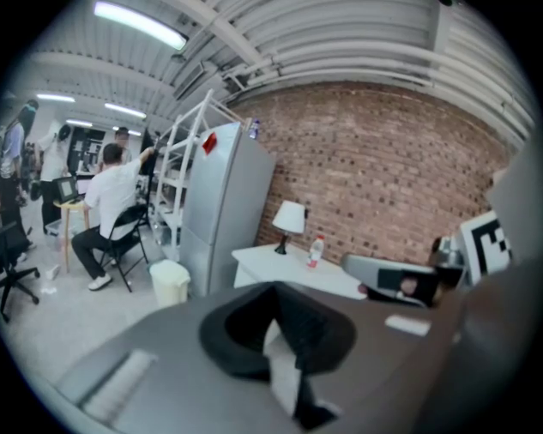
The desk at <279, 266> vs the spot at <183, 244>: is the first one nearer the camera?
Yes.

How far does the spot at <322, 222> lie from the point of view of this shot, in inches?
Close to 40.1 inches.

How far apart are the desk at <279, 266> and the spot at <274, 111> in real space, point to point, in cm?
Estimated: 164.5 centimetres.

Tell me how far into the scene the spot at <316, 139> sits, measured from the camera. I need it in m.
1.049 metres, roughly.

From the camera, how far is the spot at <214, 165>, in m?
Roughly 0.809 metres.

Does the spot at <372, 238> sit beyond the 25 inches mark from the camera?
Yes.

